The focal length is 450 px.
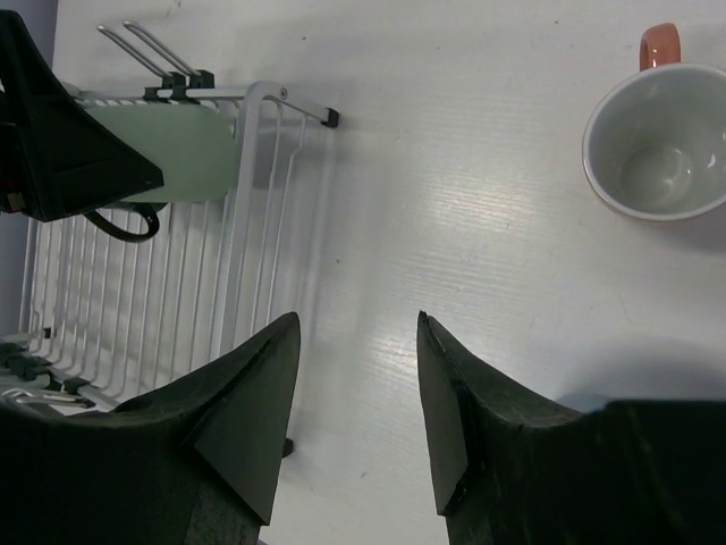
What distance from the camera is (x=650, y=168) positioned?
26.6cm

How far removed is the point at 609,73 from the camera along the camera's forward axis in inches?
11.02

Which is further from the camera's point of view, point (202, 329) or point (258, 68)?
point (202, 329)

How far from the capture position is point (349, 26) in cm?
37.2

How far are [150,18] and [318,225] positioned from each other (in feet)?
1.095

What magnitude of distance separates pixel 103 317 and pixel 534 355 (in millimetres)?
502

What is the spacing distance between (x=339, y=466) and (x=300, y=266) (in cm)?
17.6

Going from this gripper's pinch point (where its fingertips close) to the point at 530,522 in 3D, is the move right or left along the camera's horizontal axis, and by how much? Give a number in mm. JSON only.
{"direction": "right", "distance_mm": 24}

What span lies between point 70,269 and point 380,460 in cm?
47.9

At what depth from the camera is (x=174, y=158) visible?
1.006 ft

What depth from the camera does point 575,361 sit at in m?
0.292

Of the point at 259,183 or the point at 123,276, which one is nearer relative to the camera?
the point at 259,183

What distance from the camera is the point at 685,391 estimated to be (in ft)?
0.862

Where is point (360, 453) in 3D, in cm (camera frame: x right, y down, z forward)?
(-1.0, 15.3, 37.2)

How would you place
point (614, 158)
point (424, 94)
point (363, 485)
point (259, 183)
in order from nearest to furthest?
point (614, 158) < point (424, 94) < point (363, 485) < point (259, 183)

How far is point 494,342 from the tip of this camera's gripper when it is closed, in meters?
0.194

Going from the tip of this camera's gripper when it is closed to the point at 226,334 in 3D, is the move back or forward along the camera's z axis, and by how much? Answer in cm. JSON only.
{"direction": "forward", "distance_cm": 16.5}

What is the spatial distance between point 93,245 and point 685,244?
60.6 cm

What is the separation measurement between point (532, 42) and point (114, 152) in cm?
28.3

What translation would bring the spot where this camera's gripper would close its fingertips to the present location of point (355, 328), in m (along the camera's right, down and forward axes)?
(-0.008, 0.030, 0.224)

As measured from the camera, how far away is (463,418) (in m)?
0.071

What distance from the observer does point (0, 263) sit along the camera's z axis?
1.864 ft

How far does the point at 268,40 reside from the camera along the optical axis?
414 millimetres

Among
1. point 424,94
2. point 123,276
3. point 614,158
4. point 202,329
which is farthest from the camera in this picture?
point 123,276

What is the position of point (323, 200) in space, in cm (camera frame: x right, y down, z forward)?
(-4.1, -6.0, 38.6)

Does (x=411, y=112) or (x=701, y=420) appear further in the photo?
(x=411, y=112)

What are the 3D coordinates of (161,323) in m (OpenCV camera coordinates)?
(-0.232, 0.058, 0.490)
